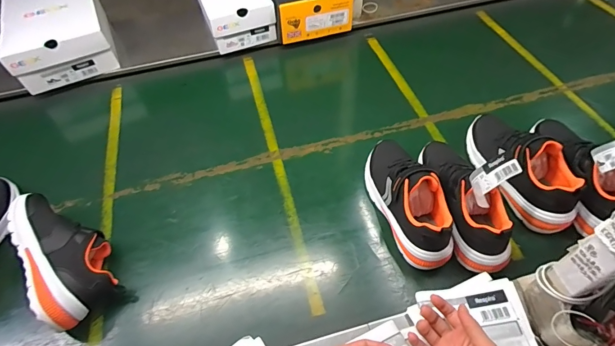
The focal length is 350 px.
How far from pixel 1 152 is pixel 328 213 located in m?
0.79

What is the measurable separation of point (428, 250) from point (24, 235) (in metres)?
0.65

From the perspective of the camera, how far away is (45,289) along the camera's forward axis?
525mm

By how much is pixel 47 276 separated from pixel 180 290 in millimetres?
199

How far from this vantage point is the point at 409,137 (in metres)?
0.76

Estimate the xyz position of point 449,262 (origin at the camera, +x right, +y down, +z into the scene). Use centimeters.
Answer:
(24.0, 15.1, 59.2)

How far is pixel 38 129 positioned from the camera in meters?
0.93

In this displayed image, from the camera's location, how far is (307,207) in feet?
2.21

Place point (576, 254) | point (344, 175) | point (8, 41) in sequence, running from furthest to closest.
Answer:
1. point (8, 41)
2. point (344, 175)
3. point (576, 254)

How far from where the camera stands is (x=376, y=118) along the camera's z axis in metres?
1.18

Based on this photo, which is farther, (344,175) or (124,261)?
(344,175)

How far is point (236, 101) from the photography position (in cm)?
103.3

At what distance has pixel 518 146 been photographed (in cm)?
61.2

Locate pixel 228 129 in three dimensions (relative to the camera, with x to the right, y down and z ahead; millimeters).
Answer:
(-229, -126, 1015)

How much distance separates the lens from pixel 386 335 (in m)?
0.49

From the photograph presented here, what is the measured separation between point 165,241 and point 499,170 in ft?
1.92

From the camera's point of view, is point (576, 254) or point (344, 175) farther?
point (344, 175)

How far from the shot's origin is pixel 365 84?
1.14 m

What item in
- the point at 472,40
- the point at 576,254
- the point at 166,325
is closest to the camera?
the point at 576,254

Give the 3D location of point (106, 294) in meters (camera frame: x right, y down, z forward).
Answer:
(-0.318, 0.192, 0.546)

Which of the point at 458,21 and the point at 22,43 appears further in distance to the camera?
the point at 458,21

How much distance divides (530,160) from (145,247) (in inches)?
27.27

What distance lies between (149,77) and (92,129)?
0.724ft
